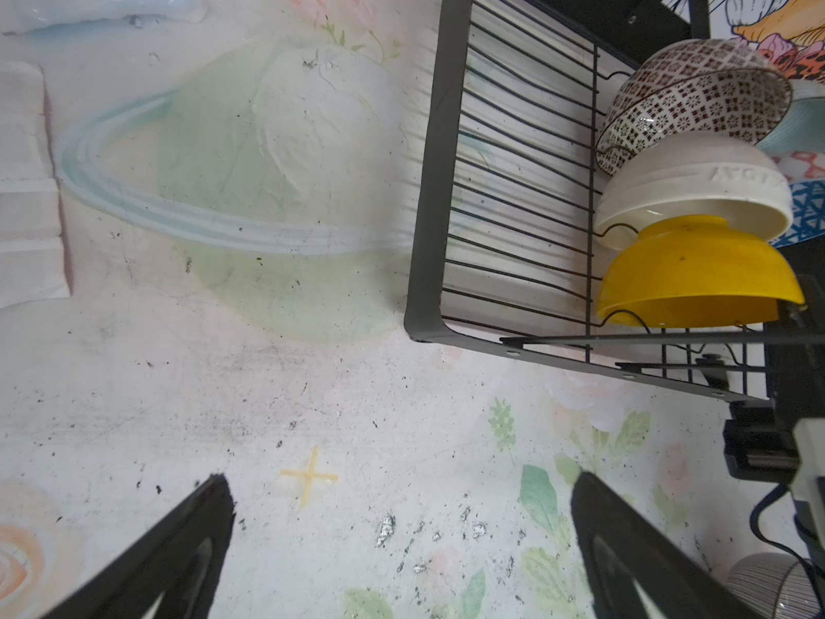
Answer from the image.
The yellow bowl at <696, 274> is the destination. Which way should the dish rack at <538, 61> be pushed: left or right?
Answer: right
Taking the yellow bowl at <696, 274> as the starting point, is the dish rack at <538, 61> up or down in the frame?
Answer: up
Would moving the gripper ahead by 0.38 meters carry its fingertips past the dish rack at <538, 61>?
Answer: yep
